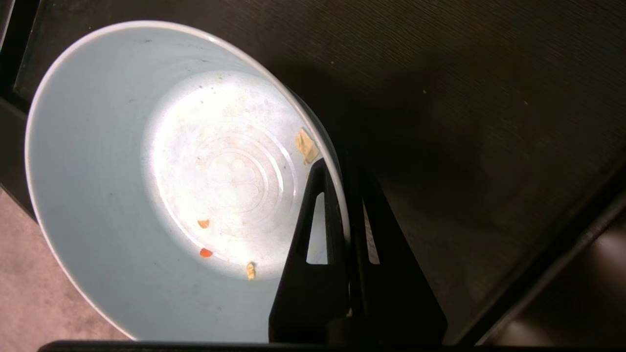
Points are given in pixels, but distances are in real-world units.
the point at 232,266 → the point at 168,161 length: 6.6 centimetres
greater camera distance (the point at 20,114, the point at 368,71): The point at 20,114
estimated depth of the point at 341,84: 18.0 centimetres
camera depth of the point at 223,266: 17.3 centimetres
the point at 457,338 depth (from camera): 18.5 centimetres
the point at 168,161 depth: 16.4 centimetres
